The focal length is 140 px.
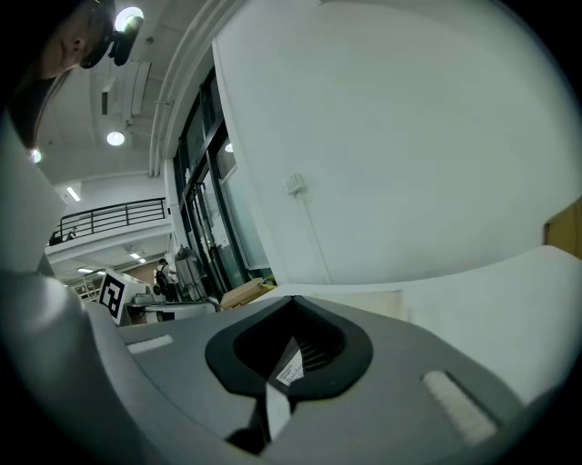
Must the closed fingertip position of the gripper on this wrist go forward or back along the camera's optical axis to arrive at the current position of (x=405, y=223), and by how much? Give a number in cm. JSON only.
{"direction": "forward", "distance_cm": 31.0}

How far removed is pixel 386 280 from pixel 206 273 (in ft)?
11.36

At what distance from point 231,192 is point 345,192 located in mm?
1578

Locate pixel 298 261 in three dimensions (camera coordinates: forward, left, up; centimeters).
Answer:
(74.7, -4.1, -17.7)

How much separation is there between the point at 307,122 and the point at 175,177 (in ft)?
16.92

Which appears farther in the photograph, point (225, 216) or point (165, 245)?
point (165, 245)

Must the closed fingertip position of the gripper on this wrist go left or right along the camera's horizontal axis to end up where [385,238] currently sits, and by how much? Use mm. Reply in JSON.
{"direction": "right", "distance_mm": 370}

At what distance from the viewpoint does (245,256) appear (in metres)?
1.75

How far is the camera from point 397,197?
0.42m

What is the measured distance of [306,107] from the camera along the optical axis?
1.764 ft

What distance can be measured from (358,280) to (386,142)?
0.58 metres

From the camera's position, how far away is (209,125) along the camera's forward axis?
1.87m

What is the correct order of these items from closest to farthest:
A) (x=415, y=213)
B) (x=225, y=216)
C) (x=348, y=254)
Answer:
(x=415, y=213)
(x=348, y=254)
(x=225, y=216)

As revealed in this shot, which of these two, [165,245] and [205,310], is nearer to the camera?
[205,310]

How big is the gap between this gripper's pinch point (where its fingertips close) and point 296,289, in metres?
0.62

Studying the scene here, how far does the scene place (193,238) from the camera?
3.31 m

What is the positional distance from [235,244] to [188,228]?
289.7cm

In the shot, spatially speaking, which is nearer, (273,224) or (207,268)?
(273,224)

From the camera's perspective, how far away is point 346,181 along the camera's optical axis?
1.706ft

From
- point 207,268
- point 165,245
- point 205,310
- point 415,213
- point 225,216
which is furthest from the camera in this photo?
point 165,245

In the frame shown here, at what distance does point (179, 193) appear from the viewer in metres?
3.48

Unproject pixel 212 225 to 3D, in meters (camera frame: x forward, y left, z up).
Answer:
(2.222, 1.393, 0.065)

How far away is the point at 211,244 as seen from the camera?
7.387 feet

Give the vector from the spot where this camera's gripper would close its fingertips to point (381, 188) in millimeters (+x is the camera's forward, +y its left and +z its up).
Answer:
(340, -343, 206)

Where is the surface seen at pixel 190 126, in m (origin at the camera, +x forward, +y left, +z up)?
(2.663, 2.712, 2.771)

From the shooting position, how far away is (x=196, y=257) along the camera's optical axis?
282.3 cm

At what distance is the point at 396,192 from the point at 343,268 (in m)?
0.39
